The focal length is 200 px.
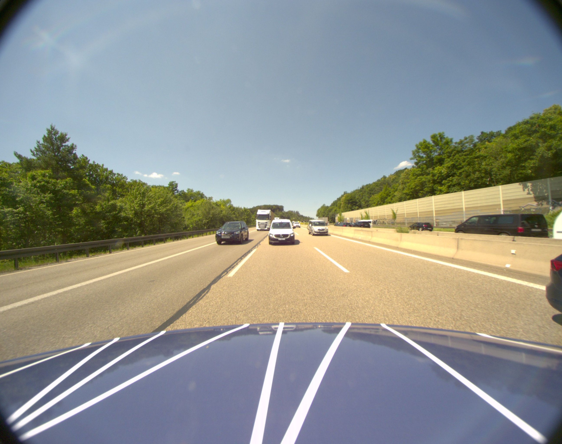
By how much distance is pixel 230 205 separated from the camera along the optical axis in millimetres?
67571

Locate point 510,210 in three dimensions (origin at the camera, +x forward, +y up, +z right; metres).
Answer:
(27.21, 1.88, 31.46)

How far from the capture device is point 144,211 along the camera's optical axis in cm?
2209

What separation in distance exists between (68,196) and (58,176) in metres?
3.04

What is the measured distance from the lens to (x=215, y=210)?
41155 mm

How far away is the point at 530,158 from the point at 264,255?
1503 inches

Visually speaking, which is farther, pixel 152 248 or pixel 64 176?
pixel 64 176

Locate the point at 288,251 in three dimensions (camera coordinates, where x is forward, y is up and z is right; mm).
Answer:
(11153, -1536, 332)

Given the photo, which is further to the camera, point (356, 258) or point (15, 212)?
point (15, 212)

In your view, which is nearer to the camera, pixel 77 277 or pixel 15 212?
pixel 77 277

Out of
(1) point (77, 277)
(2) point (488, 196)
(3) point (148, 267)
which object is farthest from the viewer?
(2) point (488, 196)

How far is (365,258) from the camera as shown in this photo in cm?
865

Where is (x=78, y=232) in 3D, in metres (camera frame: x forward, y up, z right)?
(16.70, -0.70, -17.27)

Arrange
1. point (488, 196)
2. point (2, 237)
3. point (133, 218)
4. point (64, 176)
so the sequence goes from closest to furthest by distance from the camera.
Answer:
1. point (2, 237)
2. point (64, 176)
3. point (133, 218)
4. point (488, 196)

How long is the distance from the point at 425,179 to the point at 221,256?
43662 millimetres

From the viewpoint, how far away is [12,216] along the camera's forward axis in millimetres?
11734

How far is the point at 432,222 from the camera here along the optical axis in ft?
117

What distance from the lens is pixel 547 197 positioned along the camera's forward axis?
80.4ft

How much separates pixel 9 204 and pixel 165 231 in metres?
15.9

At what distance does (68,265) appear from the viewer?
8527 mm

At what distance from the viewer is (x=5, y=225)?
11.6 meters

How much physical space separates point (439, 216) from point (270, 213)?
2974 centimetres

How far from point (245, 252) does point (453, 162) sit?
40.0m
